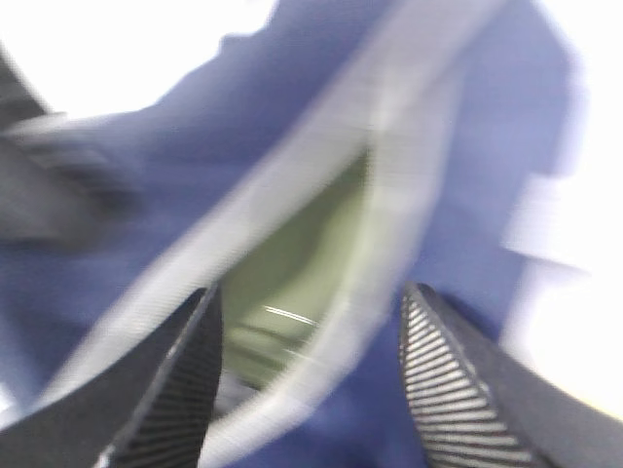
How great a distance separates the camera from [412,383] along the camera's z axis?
109 millimetres

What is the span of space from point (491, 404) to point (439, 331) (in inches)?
0.91

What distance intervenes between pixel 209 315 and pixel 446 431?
0.176 ft

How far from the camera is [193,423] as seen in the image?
0.316 feet

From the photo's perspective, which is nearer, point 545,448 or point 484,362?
point 545,448

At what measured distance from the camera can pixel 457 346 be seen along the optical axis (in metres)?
0.087

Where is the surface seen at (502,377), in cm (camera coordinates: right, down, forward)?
(3.1, 2.6, 7.8)

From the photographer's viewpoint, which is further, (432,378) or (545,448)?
(432,378)

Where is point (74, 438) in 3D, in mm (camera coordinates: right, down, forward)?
(-31, 28, 61)

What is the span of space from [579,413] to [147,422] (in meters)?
0.062

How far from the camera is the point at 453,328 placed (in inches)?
3.69

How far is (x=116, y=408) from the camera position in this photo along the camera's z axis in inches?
2.73

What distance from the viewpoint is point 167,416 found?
0.080m

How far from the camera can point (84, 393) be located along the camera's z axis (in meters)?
0.074

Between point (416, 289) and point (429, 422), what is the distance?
2.9cm

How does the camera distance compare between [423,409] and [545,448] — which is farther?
[423,409]

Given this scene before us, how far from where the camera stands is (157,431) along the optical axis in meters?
0.075
